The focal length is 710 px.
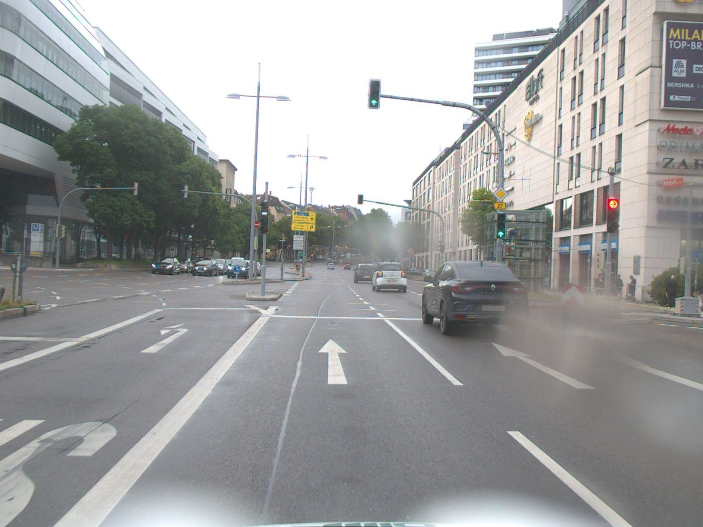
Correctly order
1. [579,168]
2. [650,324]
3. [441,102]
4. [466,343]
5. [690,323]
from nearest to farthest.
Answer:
[466,343] → [650,324] → [690,323] → [441,102] → [579,168]

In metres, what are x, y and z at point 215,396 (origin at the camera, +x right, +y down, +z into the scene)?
(-1.57, 1.47, 8.21)

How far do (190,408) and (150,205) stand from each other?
72.5 metres

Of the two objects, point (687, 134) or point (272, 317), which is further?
point (687, 134)

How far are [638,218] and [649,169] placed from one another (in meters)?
3.11

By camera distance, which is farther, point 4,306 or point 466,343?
point 4,306

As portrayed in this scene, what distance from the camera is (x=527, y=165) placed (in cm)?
7405

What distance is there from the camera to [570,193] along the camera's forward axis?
60.2 m

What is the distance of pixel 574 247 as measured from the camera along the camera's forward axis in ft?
193

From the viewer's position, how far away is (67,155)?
65649 millimetres

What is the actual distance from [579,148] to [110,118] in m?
42.6

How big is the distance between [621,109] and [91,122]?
165 feet

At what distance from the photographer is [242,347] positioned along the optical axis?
1253cm

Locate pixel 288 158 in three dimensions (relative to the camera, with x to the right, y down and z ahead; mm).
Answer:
(-6775, -10747, 76153)

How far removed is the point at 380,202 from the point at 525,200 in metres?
25.1

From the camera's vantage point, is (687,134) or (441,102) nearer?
(441,102)

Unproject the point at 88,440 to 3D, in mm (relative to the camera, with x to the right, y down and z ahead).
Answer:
(-2266, 1451, 6094)

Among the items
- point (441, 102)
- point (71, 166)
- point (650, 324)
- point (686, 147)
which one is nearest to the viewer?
point (650, 324)

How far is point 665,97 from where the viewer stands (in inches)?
1761

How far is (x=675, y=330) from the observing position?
17.6 meters

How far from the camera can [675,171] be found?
149ft

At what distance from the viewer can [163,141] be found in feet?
232

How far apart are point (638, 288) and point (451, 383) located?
133 ft
